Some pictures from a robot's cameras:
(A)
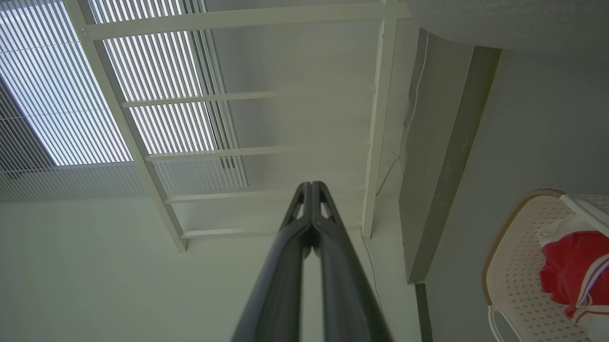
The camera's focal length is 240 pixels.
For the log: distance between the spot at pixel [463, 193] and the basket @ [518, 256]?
Somewhere around 31.9 centimetres.

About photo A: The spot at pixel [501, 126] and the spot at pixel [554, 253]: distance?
Just about 31.8 centimetres.

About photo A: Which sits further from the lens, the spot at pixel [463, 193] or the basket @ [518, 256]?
The spot at pixel [463, 193] is further.

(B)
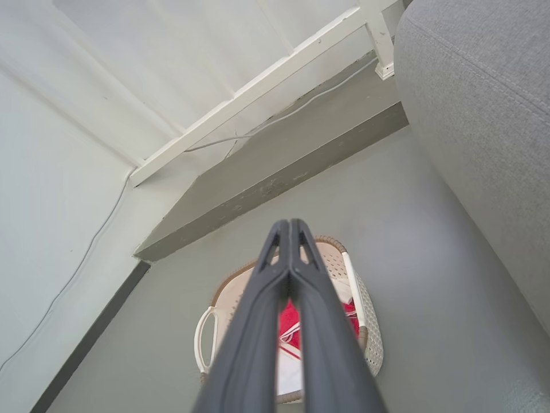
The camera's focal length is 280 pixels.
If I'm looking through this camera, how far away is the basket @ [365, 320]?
Its depth is about 33.6 centimetres.

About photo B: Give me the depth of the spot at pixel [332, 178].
Around 73.3 centimetres.

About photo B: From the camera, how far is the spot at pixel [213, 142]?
93.6 centimetres, roughly.

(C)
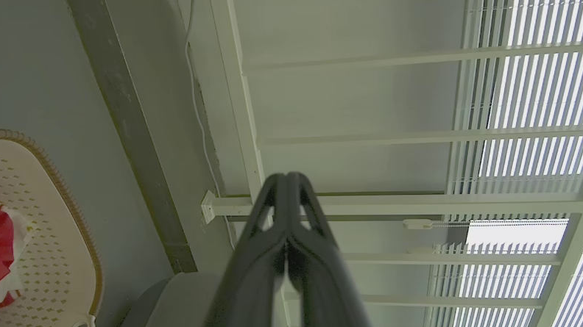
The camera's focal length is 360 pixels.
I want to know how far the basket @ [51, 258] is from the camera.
About 47.6 centimetres.

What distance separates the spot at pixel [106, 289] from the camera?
I'd estimate 68.8 centimetres.

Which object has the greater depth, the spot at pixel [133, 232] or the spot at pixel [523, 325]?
It would be the spot at pixel [523, 325].

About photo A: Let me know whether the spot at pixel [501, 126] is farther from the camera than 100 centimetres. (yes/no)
no

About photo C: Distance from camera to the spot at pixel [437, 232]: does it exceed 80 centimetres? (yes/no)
yes

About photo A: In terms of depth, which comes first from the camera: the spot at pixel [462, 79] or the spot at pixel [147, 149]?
The spot at pixel [462, 79] sits closer.

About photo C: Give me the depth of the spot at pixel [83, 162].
I'd estimate 64.8 centimetres.

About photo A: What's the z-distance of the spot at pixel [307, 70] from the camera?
That's 92.6 centimetres.

